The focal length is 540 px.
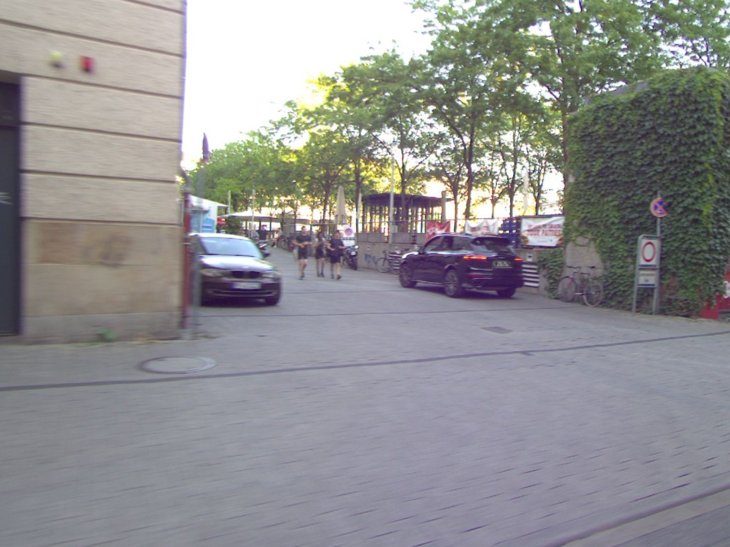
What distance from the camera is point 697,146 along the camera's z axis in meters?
11.0

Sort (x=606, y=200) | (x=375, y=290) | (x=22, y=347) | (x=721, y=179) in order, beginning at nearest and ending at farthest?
(x=22, y=347) < (x=721, y=179) < (x=606, y=200) < (x=375, y=290)

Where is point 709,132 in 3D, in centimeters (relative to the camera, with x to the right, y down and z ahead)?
(744, -293, 1091)

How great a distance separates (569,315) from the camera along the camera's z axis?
11428 mm

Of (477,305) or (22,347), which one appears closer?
(22,347)

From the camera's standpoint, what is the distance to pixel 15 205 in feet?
24.0

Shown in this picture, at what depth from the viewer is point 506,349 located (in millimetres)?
7687

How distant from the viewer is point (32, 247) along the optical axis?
6815 millimetres

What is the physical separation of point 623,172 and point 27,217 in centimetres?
1214

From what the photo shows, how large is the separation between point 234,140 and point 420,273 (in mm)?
52657

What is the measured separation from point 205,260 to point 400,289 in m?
6.12

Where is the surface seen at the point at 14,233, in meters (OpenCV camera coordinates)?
(-4.41, -0.50, 7.30)

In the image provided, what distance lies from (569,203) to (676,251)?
3.53 metres

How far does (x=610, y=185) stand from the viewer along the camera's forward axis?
13.1 m

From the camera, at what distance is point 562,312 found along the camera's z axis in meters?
11.7

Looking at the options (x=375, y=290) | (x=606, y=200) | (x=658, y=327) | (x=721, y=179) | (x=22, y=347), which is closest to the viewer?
(x=22, y=347)

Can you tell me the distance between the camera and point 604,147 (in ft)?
43.4

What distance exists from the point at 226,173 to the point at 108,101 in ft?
209

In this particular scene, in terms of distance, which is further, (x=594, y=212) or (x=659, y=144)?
(x=594, y=212)

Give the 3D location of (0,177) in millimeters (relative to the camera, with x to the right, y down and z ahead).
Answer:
(-4543, -1162, 7209)

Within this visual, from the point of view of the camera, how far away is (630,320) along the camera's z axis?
10.8m

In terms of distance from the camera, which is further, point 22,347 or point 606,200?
point 606,200

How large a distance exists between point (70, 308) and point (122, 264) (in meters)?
0.76
